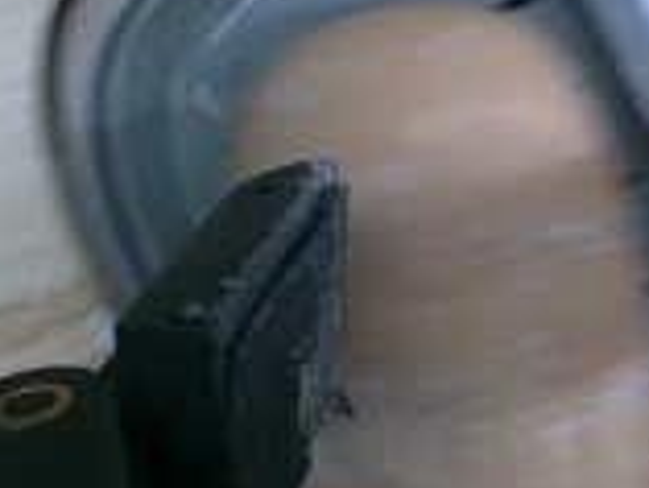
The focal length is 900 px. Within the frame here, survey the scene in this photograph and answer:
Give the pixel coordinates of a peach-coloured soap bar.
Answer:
(473, 353)

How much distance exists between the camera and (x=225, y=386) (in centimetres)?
7.2

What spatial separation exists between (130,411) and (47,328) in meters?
0.107

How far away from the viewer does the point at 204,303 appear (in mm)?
74

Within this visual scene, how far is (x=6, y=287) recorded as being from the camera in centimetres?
17.7

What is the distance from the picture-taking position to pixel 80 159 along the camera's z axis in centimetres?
17.3

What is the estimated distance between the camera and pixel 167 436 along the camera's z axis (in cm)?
7.4

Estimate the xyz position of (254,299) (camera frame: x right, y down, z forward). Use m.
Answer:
(-0.005, 0.004, 0.078)

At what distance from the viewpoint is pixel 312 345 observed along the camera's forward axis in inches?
3.53

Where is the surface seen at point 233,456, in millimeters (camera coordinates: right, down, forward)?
(-6, 16, 74)

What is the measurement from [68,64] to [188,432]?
12.1cm

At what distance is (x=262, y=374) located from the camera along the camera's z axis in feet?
0.255

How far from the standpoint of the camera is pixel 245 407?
0.075m
